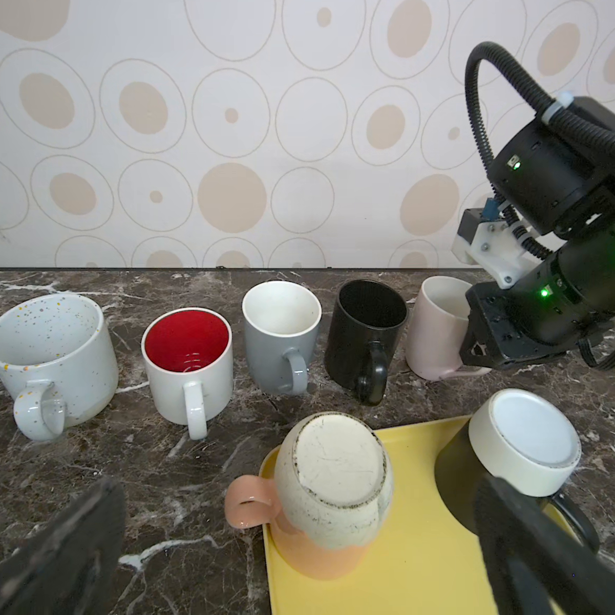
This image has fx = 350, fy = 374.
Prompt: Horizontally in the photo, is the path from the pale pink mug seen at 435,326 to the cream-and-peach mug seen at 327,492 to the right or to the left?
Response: Left

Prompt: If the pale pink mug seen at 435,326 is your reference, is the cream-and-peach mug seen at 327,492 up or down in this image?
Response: Down

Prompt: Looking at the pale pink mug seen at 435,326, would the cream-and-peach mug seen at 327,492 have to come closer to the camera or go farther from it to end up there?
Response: Farther

